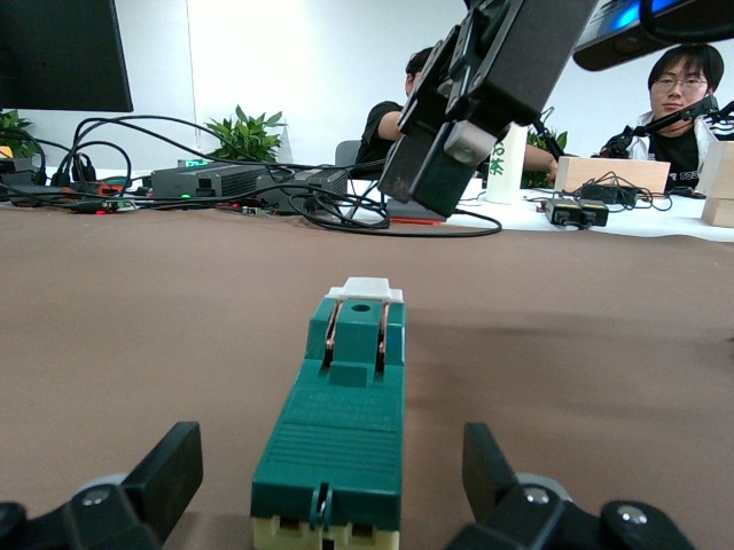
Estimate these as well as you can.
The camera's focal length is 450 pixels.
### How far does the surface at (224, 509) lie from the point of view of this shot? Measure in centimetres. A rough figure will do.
approx. 15cm

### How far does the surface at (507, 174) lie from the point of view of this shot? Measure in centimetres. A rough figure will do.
approx. 94cm

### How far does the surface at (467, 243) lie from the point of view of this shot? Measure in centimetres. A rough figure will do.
approx. 54cm

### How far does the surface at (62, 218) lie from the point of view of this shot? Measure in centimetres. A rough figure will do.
approx. 60cm

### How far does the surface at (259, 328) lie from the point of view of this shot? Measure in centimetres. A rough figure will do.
approx. 30cm

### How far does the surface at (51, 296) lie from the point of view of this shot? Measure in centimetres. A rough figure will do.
approx. 33cm

